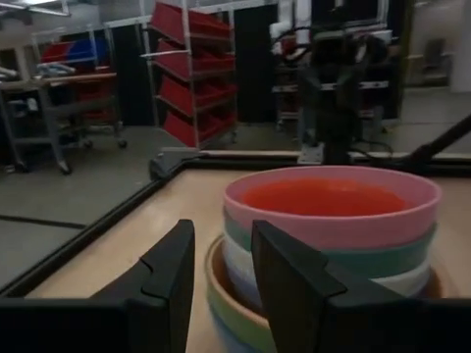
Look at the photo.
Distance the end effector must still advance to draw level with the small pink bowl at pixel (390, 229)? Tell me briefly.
6.2 centimetres from the fingertips.
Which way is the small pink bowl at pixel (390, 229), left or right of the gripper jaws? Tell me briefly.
Going by the photo, right.
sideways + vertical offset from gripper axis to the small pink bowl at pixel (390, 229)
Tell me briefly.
The gripper should go 9.8 centimetres right and 3.2 centimetres down.
